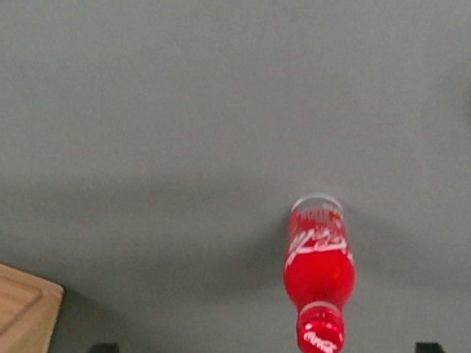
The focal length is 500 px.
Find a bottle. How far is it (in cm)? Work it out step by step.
Position in the image: (320, 274)
Edges: (284, 276), (355, 276)
Apparent size = 355 - 284 = 71 px
Actual size ≈ 4.9 cm
Depth = focal length * actual size / apparent size = 500 * 4.9 / 71 = 34.5 cm
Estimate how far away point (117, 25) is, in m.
0.41
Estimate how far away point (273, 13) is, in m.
0.41
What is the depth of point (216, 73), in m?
0.42
